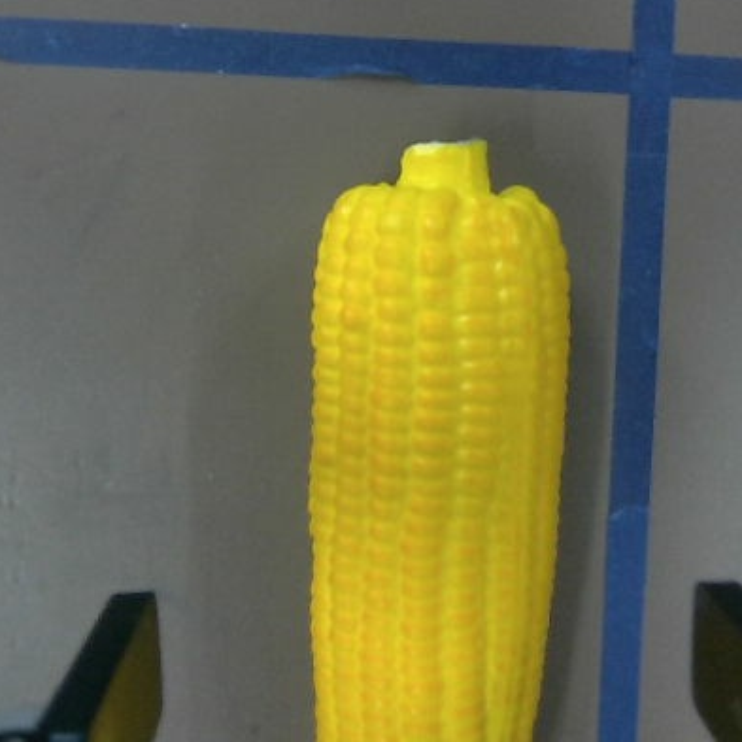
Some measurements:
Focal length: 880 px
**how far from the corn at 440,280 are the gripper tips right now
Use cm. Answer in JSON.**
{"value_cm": 6.0}

